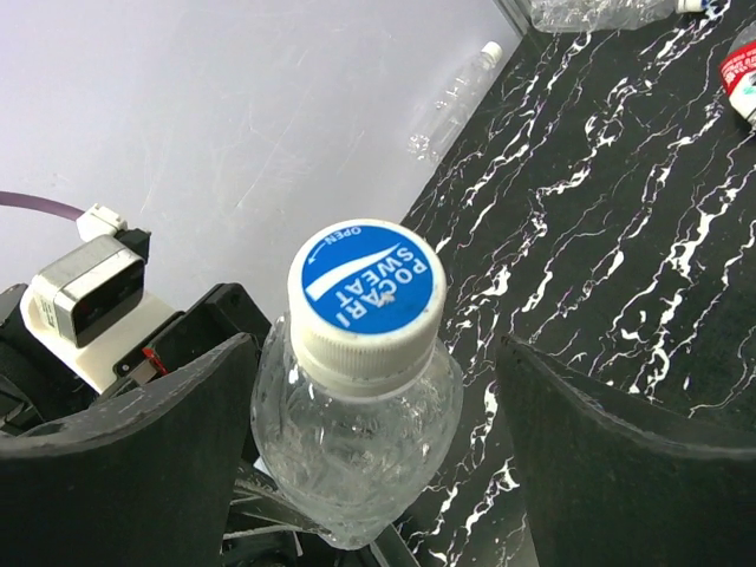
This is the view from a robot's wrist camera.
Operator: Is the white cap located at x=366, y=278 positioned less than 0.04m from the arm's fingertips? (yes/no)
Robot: No
